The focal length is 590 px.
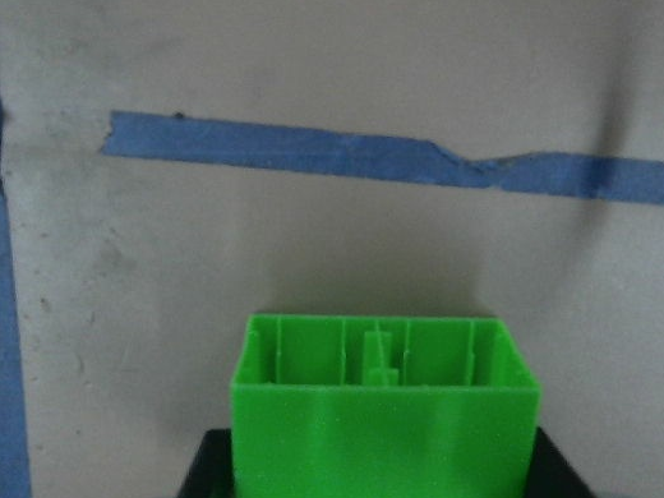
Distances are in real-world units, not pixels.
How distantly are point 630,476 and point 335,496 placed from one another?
92 mm

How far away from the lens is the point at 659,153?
135mm

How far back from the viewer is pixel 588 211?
13.9 cm

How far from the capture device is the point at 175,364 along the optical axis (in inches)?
5.99

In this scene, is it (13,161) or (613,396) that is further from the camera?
(613,396)

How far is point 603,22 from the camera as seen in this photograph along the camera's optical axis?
125 mm

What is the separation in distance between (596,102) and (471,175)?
31 millimetres

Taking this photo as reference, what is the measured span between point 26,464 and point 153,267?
0.071 metres

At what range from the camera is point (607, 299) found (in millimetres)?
147

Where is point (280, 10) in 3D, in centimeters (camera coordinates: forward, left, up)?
(12.4, 1.1, 5.0)

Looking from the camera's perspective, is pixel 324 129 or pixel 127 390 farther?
pixel 127 390

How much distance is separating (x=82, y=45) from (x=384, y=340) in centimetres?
9.3

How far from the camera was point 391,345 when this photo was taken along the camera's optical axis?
140 mm

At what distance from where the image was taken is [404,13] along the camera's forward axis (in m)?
0.124

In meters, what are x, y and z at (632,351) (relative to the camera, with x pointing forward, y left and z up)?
(0.152, -0.076, -0.026)

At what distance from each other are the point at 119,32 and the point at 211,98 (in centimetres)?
2.3

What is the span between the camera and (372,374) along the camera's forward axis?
127mm

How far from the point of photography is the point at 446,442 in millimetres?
121

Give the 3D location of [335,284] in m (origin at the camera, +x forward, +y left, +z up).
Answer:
(0.145, -0.001, -0.009)

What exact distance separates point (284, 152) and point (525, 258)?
6.3 cm

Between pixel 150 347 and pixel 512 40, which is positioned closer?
pixel 512 40
